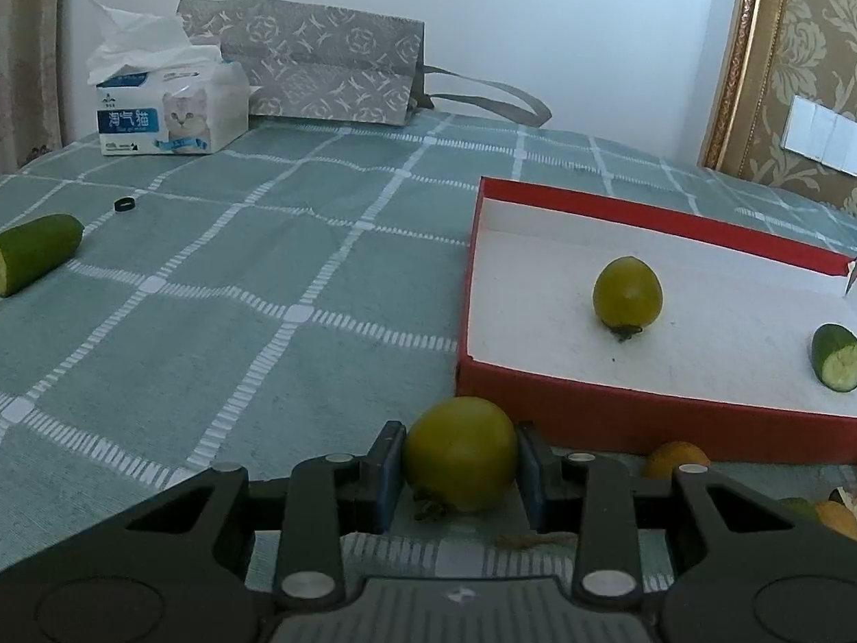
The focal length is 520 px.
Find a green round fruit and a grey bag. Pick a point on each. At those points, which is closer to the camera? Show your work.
Green round fruit: at (462, 447), depth: about 13.0 cm
Grey bag: at (325, 63), depth: about 48.2 cm
Depths: 13.0 < 48.2
Closer to the camera: green round fruit
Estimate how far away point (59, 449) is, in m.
0.14
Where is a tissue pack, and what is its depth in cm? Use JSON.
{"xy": [181, 110], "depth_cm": 37.1}
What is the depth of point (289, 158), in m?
0.41
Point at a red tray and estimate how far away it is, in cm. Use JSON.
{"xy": [721, 375], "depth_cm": 23.1}
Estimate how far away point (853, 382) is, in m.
0.23
